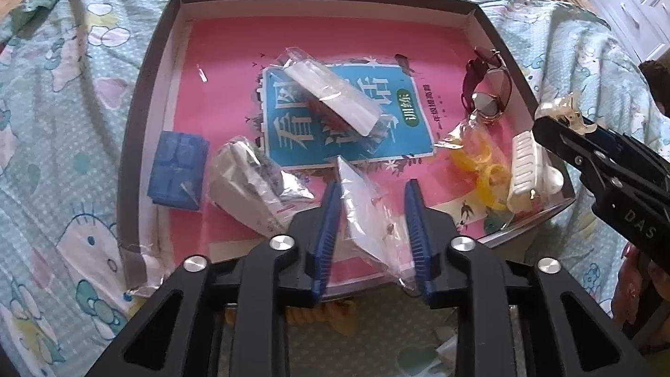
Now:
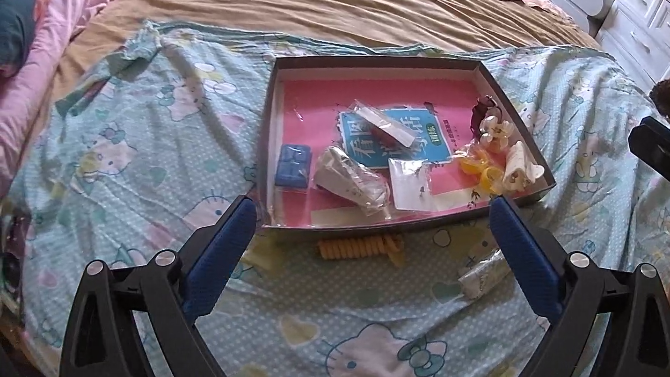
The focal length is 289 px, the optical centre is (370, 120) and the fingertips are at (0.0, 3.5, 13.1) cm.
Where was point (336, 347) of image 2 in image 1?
out of view
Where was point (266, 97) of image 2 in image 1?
[154, 45]
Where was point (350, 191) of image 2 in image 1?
[263, 225]
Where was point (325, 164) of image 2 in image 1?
[222, 174]
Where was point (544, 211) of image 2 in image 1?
[553, 231]
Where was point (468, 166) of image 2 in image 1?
[459, 161]
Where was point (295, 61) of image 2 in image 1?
out of view
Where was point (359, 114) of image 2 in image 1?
[290, 75]
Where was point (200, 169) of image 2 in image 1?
[70, 168]
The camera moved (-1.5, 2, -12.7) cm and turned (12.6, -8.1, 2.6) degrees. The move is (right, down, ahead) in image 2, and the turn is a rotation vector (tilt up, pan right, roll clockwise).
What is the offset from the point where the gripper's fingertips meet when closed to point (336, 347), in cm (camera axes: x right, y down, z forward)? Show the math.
Same point in image 1: out of view, so can't triangulate
Depth by eye ~ 16.9 cm
Right of the camera ~ -2.7 cm
Down from the camera ~ 17.4 cm
From the fingertips = (right, down, depth) - fingertips = (-2.7, 17.4, 16.9) - (0.0, 3.5, 13.1) = (-2.7, 13.9, 3.8) cm
If I closed now, would that point be between the fingertips? no
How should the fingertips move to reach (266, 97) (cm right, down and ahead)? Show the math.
Same point in image 1: (154, 45)
Lens distortion: too large to triangulate
Depth by eye ~ 29.8 cm
Right of the camera ~ -11.3 cm
Down from the camera ~ -2.6 cm
From the fingertips = (right, down, depth) - fingertips = (-11.3, -2.6, 29.8) - (0.0, 3.5, 13.1) = (-11.3, -6.1, 16.7) cm
If I closed now, would that point be between the fingertips? no
